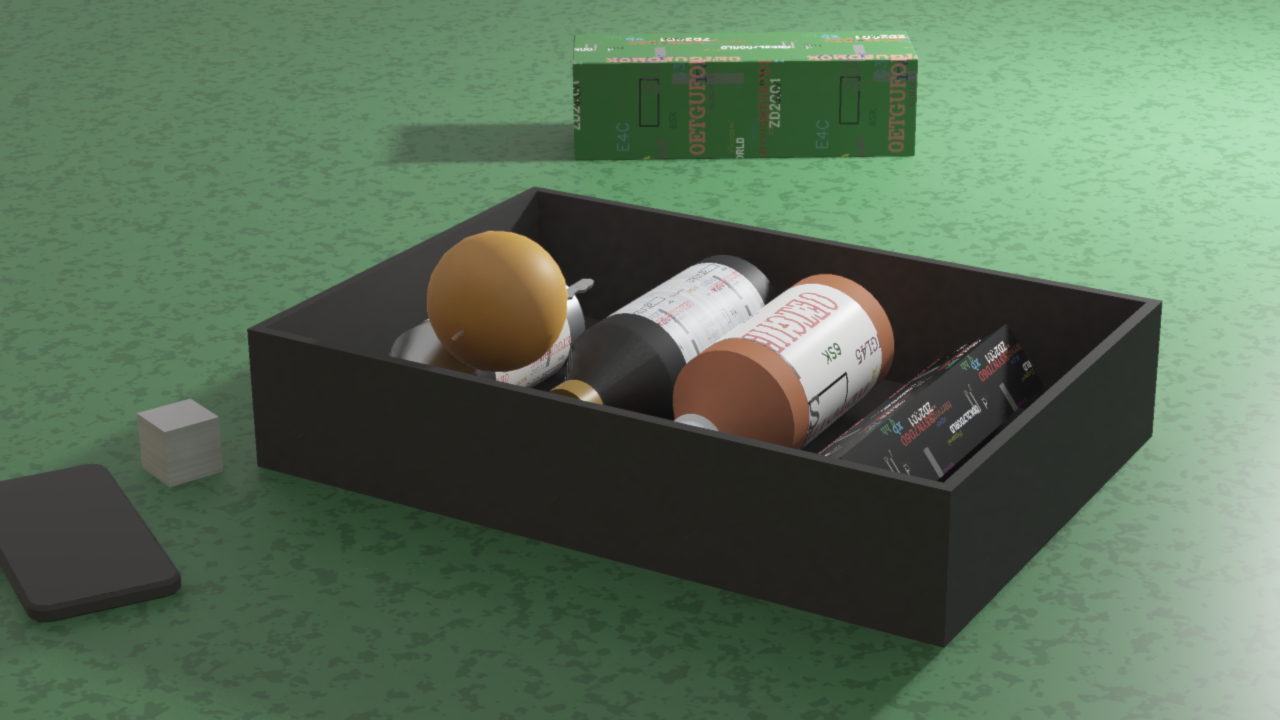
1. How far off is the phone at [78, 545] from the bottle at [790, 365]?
roughly 1.1 feet
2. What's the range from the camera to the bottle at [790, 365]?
roughly 3.9 feet
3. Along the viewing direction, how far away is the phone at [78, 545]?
roughly 3.7 feet
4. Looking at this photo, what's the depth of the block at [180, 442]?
roughly 4.0 feet
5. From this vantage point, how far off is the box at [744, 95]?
roughly 5.6 feet
